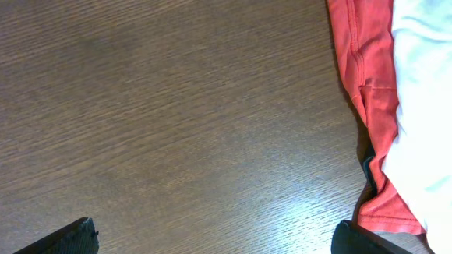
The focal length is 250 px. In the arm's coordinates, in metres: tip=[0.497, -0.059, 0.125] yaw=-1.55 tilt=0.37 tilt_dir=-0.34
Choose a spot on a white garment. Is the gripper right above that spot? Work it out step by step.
White garment: pixel (425, 162)
Spot straight below the gripper: (194, 166)
Error right in the image ≈ 0.211 m
Error up in the image ≈ 0.003 m
Image right, in the arm's axes = (cos(yaw), sin(yaw)) = (cos(-1.55), sin(-1.55)) = (0.021, -1.000)
Image up, in the arm's axes = (-sin(yaw), cos(yaw)) = (1.000, 0.021)
Move = error right * image right + error up * image up = 0.211 * (0.021, -1.000) + 0.003 * (1.000, 0.021) = (0.007, -0.211) m
New position = tip + move = (0.497, -0.059) + (0.007, -0.211) = (0.504, -0.270) m
Distance to move = sqrt(0.007^2 + (-0.211)^2) = 0.211 m
Lined up (within 0.02 m)? 0.211 >= 0.02, so no
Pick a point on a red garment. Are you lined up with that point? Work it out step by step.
Red garment: pixel (361, 16)
Spot straight below the gripper: (194, 166)
Error right in the image ≈ 0.148 m
Error up in the image ≈ 0.134 m
Image right, in the arm's axes = (cos(yaw), sin(yaw)) = (cos(-1.55), sin(-1.55)) = (0.021, -1.000)
Image up, in the arm's axes = (-sin(yaw), cos(yaw)) = (1.000, 0.021)
Move = error right * image right + error up * image up = 0.148 * (0.021, -1.000) + 0.134 * (1.000, 0.021) = (0.137, -0.145) m
New position = tip + move = (0.497, -0.059) + (0.137, -0.145) = (0.634, -0.204) m
Distance to move = sqrt(0.137^2 + (-0.145)^2) = 0.199 m
Lined up (within 0.02 m)? 0.199 >= 0.02, so no
